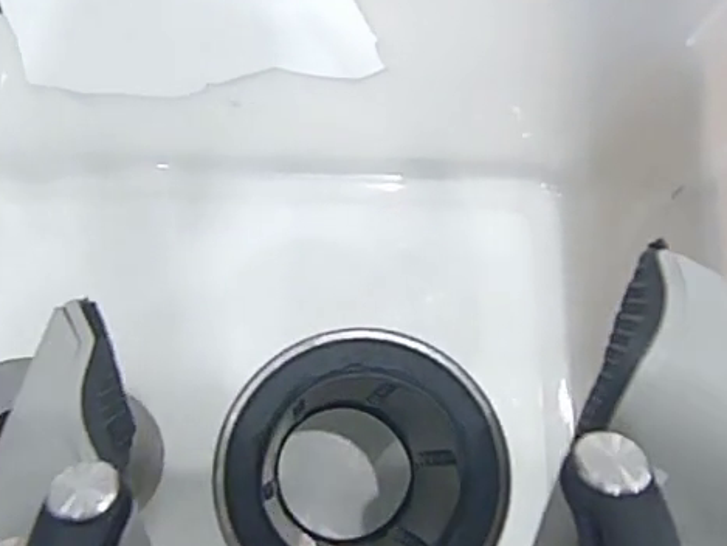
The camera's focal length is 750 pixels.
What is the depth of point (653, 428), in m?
0.096
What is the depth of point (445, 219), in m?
0.213
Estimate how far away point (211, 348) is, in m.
0.201
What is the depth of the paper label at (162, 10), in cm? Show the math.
True span: about 7.1 cm
Edges: (0, 10), (360, 10)
Span in the image = 360 - 0 = 360 px
Depth = focal length * true span / span in the image = 750 * 7.1 / 360 = 14.8 cm
